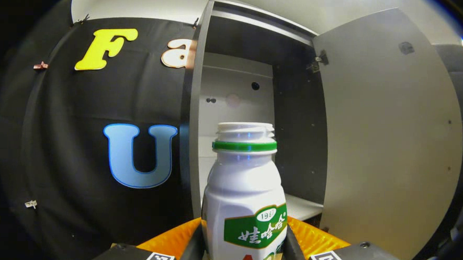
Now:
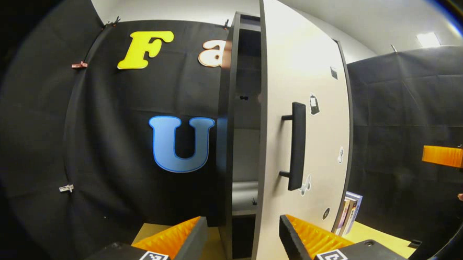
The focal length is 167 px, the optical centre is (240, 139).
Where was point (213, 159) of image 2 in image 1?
[177, 173]
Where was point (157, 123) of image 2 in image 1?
[112, 132]
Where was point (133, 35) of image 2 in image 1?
[96, 33]
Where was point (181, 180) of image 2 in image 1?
[143, 198]
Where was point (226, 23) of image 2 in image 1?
[195, 22]
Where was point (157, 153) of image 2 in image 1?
[114, 167]
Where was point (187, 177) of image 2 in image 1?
[149, 193]
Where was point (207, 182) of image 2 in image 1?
[174, 198]
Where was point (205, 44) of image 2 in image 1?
[170, 43]
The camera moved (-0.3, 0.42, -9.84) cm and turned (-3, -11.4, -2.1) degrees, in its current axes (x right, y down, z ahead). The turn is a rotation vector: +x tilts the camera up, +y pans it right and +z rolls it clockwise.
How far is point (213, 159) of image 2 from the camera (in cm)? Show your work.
In image 1: (177, 173)
Lens distortion: too large to triangulate
Estimated depth ≈ 81.0 cm
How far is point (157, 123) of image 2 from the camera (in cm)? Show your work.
In image 1: (112, 132)
Lens distortion: too large to triangulate
Estimated depth ≈ 72.6 cm
